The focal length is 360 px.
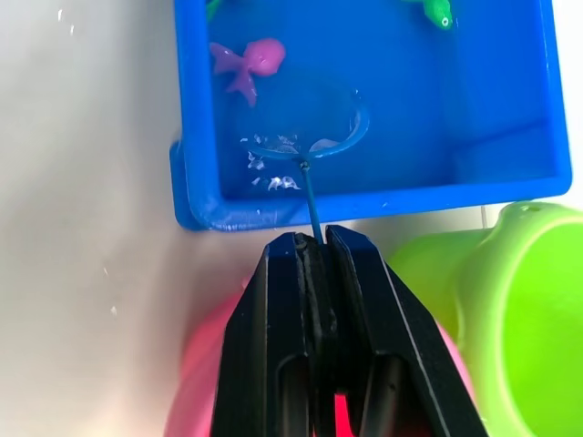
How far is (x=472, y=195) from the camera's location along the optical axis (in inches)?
6.24

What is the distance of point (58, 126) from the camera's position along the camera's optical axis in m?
0.174

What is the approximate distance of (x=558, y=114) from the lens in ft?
0.646

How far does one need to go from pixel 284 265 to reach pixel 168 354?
0.470 ft

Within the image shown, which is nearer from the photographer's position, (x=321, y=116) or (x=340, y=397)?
(x=340, y=397)

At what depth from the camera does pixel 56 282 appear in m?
0.169

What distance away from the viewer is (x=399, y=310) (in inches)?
2.40

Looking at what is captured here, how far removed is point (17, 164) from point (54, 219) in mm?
30

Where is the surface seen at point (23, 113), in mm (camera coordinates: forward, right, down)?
(169, -127, -48)

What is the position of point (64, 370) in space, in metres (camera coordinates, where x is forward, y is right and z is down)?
(0.167, -0.107, 0.074)

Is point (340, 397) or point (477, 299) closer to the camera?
point (340, 397)

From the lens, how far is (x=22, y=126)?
168mm

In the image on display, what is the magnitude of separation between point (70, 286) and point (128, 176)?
6.0 centimetres

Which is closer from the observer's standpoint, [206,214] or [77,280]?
[206,214]

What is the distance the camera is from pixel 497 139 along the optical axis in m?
0.222

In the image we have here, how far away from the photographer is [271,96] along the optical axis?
19.6cm

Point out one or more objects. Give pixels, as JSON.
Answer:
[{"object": "net", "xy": [314, 137]}]

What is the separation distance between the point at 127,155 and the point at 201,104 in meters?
0.082
